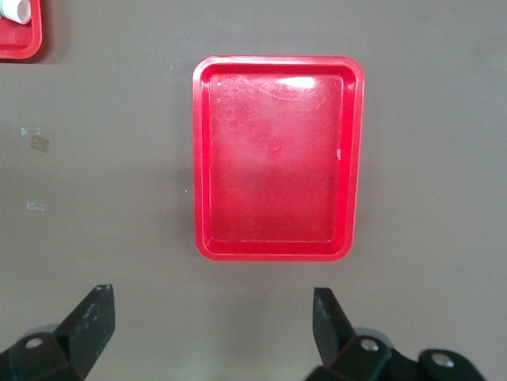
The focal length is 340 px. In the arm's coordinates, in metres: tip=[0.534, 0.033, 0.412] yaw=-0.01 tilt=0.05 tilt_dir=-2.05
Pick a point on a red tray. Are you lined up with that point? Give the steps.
Red tray: at (277, 160)
Where the gripper would land: (235, 168)
Error right in the picture ≈ 0.070 m
Error up in the picture ≈ 0.014 m
Picture right, in the arm's axes = (cos(yaw), sin(yaw)) = (cos(-0.01), sin(-0.01)) = (1.000, -0.010)
Picture up, in the arm's axes = (-sin(yaw), cos(yaw)) = (0.010, 1.000)
Move = error right * picture right + error up * picture up = 0.070 * (1.000, -0.010) + 0.014 * (0.010, 1.000) = (0.070, 0.013) m
Goal = tip + move = (0.534, 0.033) + (0.070, 0.013) = (0.604, 0.046) m
Length of the move = sqrt(0.070^2 + 0.013^2) = 0.071 m
Lined up (within 0.02 m)? 0.071 >= 0.02, so no
